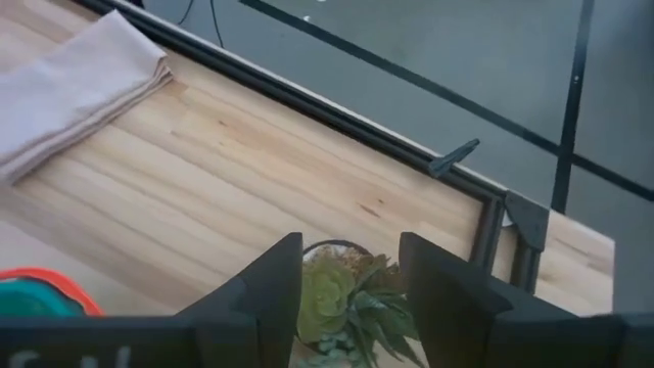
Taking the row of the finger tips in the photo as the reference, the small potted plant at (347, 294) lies below it.
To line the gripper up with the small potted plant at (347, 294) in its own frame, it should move 0.4 inches to the right and 5.2 inches down.
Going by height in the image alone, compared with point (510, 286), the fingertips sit higher.
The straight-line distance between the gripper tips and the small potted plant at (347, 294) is 7.5 inches.
